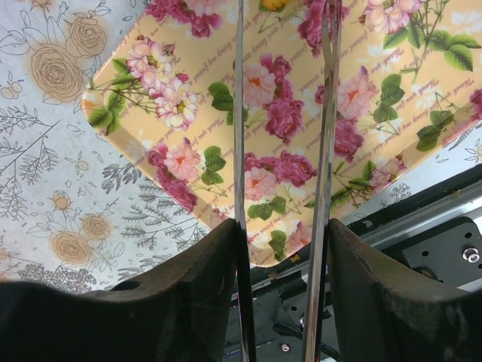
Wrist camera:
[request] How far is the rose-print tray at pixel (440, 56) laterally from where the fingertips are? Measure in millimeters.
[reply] right 115
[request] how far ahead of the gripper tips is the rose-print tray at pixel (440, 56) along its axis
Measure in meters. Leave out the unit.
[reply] 0.140
